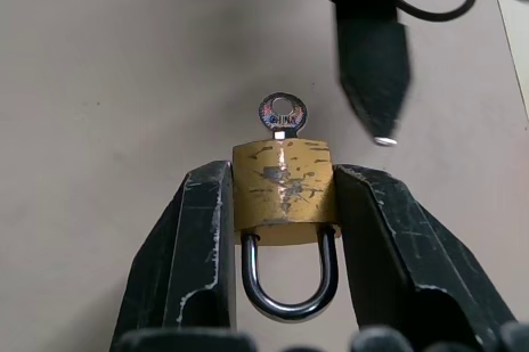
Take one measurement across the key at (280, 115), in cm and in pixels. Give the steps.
Physical span ≈ 1.3 cm
Edges: (259, 115), (307, 115)
Span in pixels = 307 - 259 = 48 px
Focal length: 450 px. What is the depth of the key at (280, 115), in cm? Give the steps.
Distance from the camera = focal length * physical span / span in pixels = 450 * 1.3 / 48 = 12.2 cm
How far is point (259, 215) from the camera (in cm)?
9.9
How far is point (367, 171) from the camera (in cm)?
9.5
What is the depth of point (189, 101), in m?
0.188
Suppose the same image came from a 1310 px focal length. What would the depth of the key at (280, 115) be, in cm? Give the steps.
Distance from the camera = focal length * physical span / span in pixels = 1310 * 1.3 / 48 = 35.5 cm
